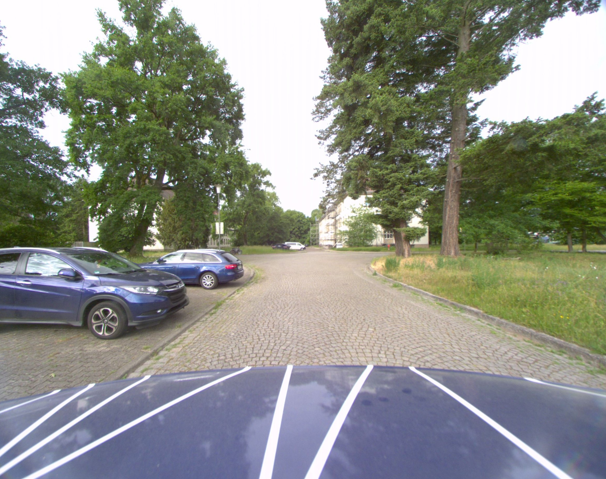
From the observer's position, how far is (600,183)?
65.3 feet

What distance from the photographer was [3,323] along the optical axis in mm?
3654

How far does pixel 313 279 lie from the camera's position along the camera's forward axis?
11176 millimetres

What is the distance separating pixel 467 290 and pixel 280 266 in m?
12.3

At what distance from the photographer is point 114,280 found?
4503 mm

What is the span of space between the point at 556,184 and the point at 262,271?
26.1 metres

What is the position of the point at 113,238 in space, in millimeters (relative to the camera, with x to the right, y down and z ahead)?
(-20355, -136, 24356)

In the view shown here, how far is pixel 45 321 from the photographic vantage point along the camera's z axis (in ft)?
12.0

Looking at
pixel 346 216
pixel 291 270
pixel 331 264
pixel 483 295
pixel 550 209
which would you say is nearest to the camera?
pixel 483 295

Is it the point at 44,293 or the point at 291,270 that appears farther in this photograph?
the point at 291,270

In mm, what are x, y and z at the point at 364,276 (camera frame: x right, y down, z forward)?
(3165, 1913, 12458)

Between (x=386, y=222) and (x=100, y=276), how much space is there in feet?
51.3

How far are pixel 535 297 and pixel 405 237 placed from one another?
10.6 m

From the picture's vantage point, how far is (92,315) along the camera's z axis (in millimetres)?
3957

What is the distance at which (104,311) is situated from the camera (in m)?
4.02

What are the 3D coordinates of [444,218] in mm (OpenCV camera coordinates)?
(9154, -1329, 15944)

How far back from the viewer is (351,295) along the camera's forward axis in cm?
778

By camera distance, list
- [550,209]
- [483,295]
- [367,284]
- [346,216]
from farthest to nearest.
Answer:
[346,216], [550,209], [367,284], [483,295]

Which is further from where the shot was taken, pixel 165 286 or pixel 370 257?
pixel 370 257

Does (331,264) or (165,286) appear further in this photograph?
(331,264)

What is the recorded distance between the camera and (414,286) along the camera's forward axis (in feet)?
28.3

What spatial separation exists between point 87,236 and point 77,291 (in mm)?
64741

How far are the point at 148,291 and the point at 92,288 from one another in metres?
0.85
